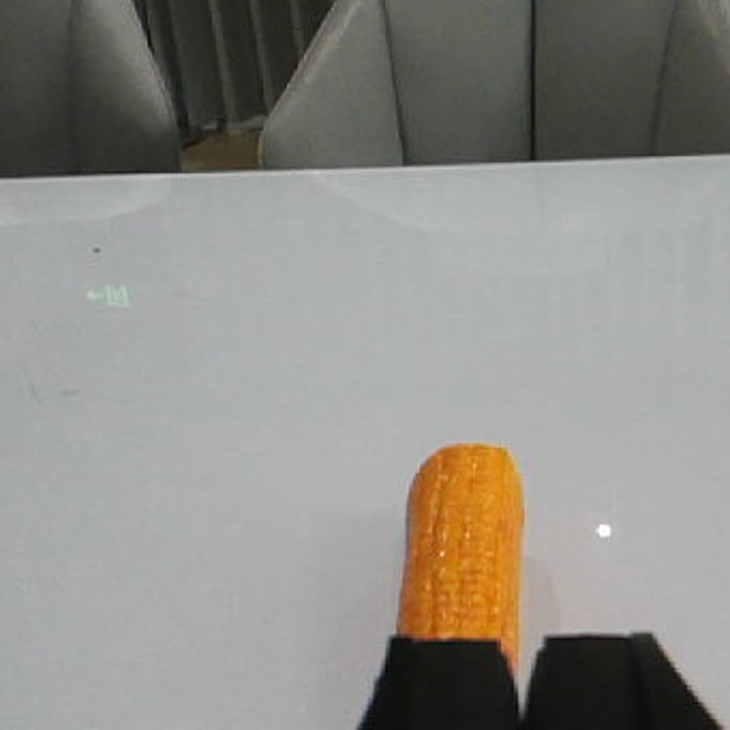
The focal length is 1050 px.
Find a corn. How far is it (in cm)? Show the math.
Location: (459, 594)
Edges: (407, 547), (518, 556)
Size in the image = √((518 - 407)² + (556 - 547)²) = 111 px
Physical size ≈ 3.8 cm
Distance = focal length · physical size / size in the image = 1050 · 3.8 / 111 = 35.9 cm
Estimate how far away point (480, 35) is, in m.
1.008
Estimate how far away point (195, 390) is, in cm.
54.5
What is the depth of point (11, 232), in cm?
77.4
